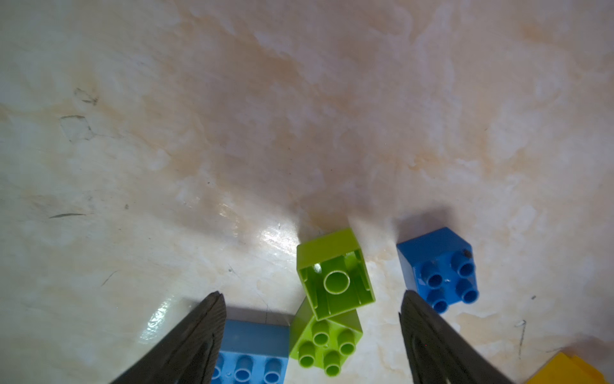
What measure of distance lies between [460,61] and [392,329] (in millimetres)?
154

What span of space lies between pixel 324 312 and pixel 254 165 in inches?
3.09

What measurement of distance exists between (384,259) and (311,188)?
0.06 m

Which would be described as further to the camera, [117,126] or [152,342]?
[152,342]

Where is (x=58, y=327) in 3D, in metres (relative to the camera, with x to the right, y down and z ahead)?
(-0.150, 0.080, 0.129)

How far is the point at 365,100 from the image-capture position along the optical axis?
0.10 metres

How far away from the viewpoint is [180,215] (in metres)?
0.12

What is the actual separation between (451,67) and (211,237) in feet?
0.48

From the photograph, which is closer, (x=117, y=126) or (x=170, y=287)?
(x=117, y=126)

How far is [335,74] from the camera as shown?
0.10 m

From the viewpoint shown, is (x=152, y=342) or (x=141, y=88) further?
(x=152, y=342)

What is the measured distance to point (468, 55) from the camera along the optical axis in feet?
0.34

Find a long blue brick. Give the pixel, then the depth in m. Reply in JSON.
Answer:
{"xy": [253, 356], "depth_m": 0.119}

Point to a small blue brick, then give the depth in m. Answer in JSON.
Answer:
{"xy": [439, 268], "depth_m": 0.111}

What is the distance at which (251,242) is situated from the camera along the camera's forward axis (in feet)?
0.40

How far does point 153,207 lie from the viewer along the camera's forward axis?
0.369 feet

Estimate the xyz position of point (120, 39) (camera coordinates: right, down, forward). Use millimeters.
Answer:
(-82, -58, 92)

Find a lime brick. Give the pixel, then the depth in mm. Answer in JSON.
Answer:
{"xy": [335, 276], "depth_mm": 111}

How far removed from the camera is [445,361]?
0.223 ft

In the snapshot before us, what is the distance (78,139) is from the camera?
4.01 inches
